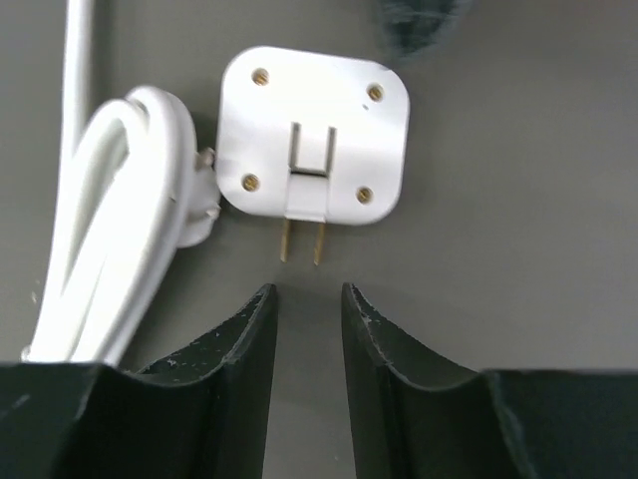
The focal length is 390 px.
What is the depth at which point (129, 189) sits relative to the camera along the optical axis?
10.8cm

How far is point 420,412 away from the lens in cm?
4.5

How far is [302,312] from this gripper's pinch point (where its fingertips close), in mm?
7

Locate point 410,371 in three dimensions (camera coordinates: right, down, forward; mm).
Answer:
(17, 24, 74)

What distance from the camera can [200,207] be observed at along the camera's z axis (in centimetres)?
12.4

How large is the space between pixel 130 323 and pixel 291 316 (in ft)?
0.19

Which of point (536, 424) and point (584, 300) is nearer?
point (536, 424)

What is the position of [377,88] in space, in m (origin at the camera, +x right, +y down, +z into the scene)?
(0.020, -0.053, 0.133)

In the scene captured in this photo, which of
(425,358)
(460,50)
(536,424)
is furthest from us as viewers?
(460,50)

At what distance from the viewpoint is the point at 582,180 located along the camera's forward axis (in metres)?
0.16

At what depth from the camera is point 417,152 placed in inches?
5.90

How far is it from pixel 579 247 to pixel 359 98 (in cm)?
11.0

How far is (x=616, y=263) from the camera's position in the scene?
0.16m

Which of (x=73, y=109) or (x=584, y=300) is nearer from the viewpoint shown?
(x=73, y=109)

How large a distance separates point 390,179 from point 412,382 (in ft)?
0.27

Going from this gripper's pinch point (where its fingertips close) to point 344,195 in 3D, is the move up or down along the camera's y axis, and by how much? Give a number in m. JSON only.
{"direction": "up", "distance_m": 0.036}

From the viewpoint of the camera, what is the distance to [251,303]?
0.12 m

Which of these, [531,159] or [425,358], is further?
[531,159]

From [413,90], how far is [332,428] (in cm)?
13.5

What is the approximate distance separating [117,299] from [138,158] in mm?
40

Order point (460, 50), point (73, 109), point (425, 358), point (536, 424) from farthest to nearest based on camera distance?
point (460, 50)
point (73, 109)
point (425, 358)
point (536, 424)

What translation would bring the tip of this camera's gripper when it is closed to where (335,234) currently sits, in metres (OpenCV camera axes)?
(0.010, -0.024, 0.000)

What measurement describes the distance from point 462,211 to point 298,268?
6.8 centimetres

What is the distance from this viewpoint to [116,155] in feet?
0.39

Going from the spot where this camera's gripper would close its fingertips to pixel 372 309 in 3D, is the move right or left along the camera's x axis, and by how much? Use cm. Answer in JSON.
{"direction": "right", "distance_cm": 2.0}

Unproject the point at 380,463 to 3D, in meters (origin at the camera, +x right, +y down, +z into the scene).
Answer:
(0.011, 0.039, 0.068)

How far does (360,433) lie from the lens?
9.2 centimetres
